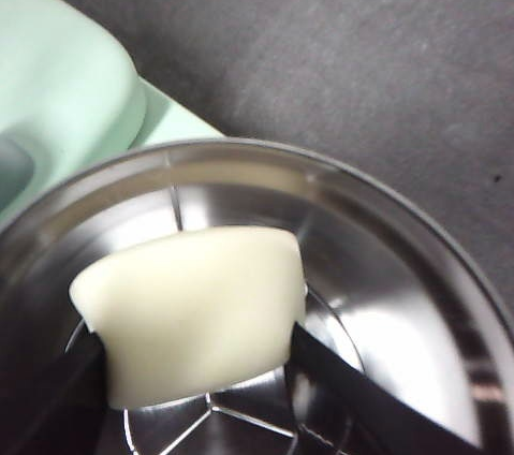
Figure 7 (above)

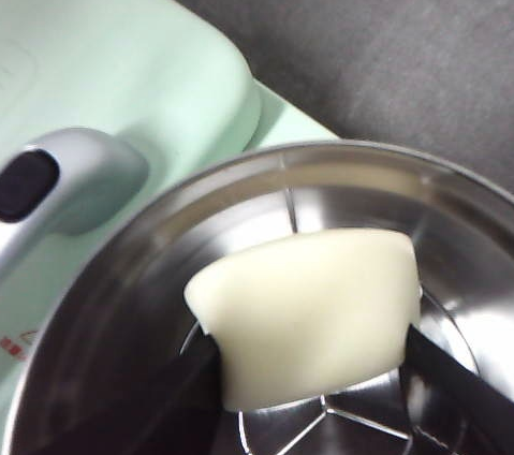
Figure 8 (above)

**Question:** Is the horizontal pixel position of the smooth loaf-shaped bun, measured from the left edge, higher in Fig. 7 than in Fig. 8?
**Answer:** no

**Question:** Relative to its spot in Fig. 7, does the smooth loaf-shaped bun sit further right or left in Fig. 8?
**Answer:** right

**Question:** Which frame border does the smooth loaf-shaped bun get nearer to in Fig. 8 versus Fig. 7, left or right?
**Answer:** right

